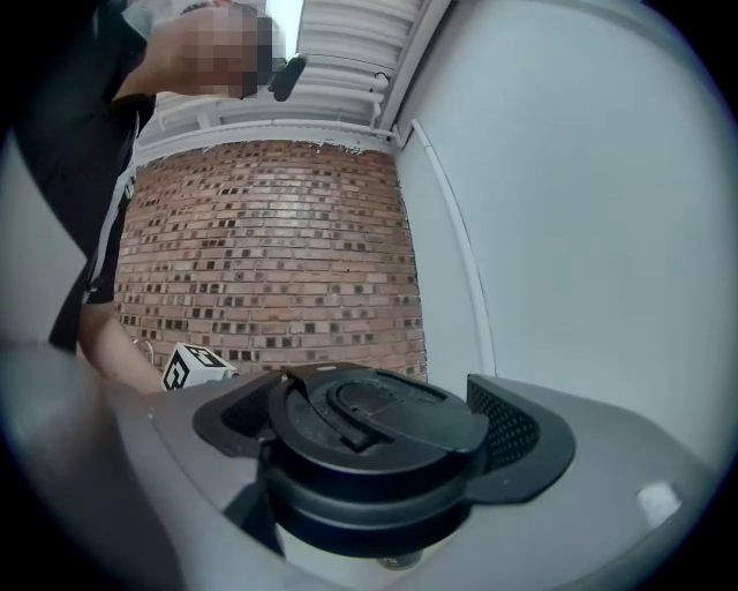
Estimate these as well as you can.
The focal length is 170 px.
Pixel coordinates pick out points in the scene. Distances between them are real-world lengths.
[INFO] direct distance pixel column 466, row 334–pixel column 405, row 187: 0.969 m
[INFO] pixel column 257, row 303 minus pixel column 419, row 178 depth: -0.195 m
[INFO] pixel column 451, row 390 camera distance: 0.638 m
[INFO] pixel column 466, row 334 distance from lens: 0.596 m
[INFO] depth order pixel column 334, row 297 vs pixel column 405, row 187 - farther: pixel column 405, row 187
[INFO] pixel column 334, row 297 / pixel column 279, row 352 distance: 0.348 m
